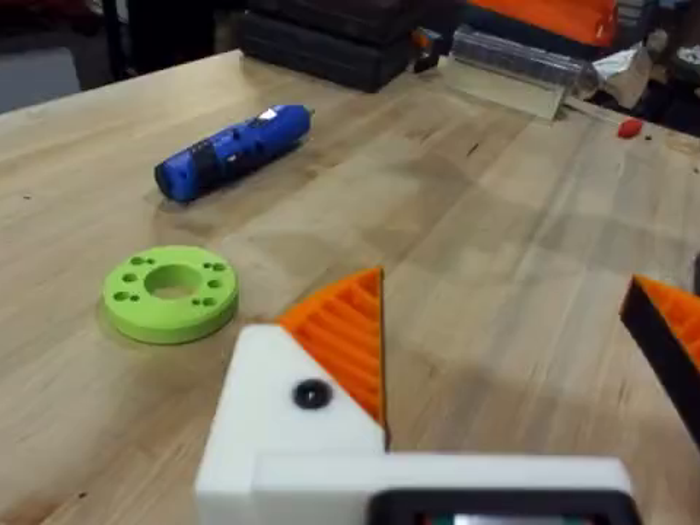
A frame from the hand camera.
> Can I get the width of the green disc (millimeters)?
85
